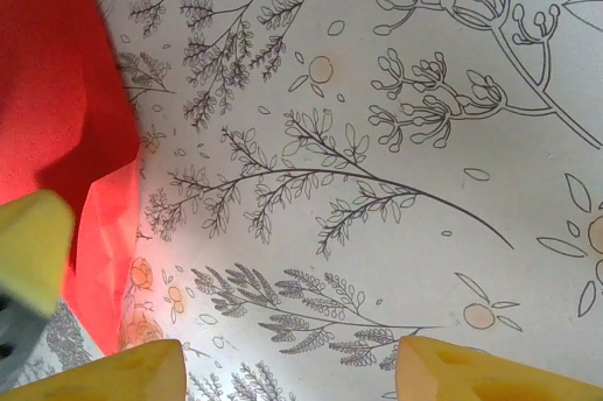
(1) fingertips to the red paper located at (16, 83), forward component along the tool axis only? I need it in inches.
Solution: 5.1 in
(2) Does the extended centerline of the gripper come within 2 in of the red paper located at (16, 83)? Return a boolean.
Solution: false
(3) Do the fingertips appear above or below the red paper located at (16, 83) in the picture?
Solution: below
